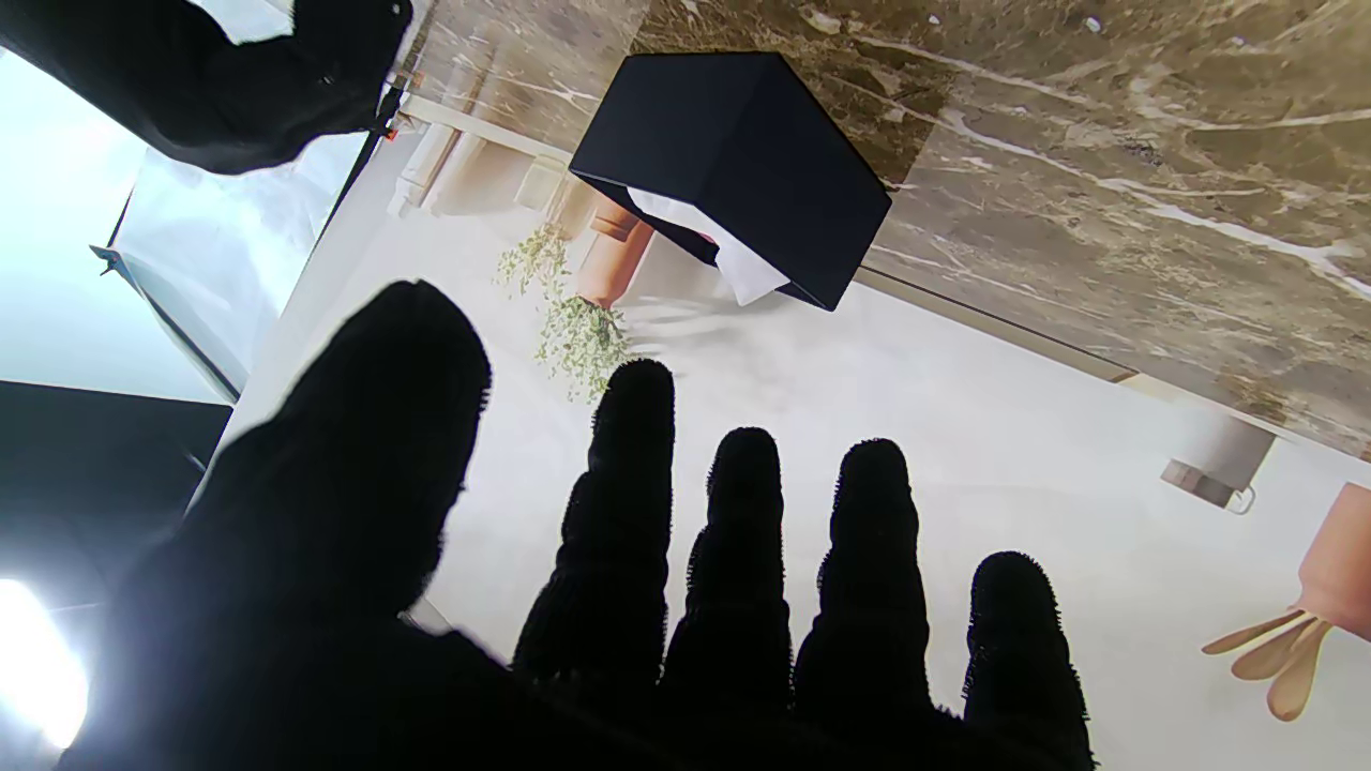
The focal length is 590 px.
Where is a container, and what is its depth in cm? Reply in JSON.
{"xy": [739, 161], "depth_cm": 26.2}
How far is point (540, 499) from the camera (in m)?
0.761
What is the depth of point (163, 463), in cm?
254.1
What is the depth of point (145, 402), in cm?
252.2
